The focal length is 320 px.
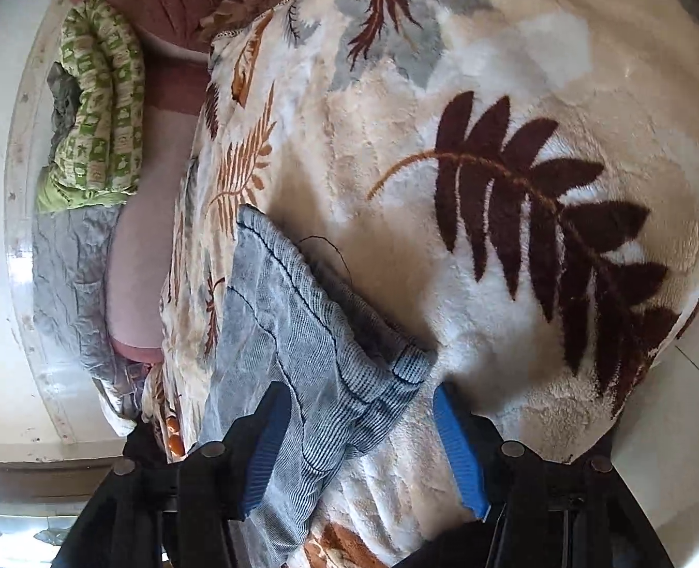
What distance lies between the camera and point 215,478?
6.4cm

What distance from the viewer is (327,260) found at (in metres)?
0.166

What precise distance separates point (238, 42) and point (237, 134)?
23.1cm

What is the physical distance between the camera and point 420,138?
0.119m

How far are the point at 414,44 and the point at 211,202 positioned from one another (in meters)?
0.302

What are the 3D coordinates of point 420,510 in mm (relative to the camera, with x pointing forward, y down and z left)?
(120, 107, -33)

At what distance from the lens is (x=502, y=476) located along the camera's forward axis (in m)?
0.068

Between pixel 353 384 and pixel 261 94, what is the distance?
28.3cm

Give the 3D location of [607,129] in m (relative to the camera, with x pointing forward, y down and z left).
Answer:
(0.064, -0.049, -0.077)

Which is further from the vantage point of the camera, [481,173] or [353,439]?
[353,439]

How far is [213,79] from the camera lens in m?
0.459

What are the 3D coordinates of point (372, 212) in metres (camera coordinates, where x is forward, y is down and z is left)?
(0.141, -0.032, -0.010)

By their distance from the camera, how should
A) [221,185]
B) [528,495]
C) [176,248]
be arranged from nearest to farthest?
[528,495], [221,185], [176,248]

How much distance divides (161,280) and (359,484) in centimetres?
71.8

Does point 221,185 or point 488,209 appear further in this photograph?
point 221,185

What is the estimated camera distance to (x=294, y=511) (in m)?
0.168

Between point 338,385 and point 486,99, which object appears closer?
point 486,99

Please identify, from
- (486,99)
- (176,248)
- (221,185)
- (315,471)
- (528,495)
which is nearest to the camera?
(528,495)

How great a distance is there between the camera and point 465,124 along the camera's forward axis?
0.103 meters

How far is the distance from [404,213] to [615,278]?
3.28 inches

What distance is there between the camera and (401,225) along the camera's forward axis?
128 mm

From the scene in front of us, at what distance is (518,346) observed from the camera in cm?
9.2

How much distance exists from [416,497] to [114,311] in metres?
0.857
